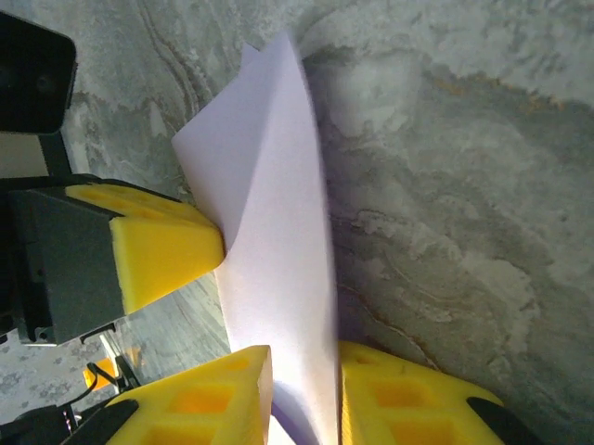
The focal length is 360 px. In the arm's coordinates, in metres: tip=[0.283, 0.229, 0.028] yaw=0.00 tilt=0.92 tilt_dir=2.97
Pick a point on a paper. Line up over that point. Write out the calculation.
Paper: pixel (248, 152)
Where the gripper would land: (331, 344)
Gap right in the image ≈ -0.032 m
Gap up in the image ≈ 0.050 m
Image right, in the arm's axes = (cos(yaw), sin(yaw)) = (cos(0.00), sin(0.00)) = (1.000, 0.000)
Image up, in the arm's axes = (-sin(yaw), cos(yaw)) = (0.000, 1.000)
Move = gap right * image right + gap up * image up = -0.032 * (1.000, 0.000) + 0.050 * (0.000, 1.000) = (-0.032, 0.050) m
Target = tip + move = (0.283, 0.229) + (-0.032, 0.050) = (0.251, 0.279) m
Distance to move = sqrt((-0.032)^2 + 0.050^2) = 0.059 m
Already lined up (within 0.02 m)? 0.059 >= 0.02, so no
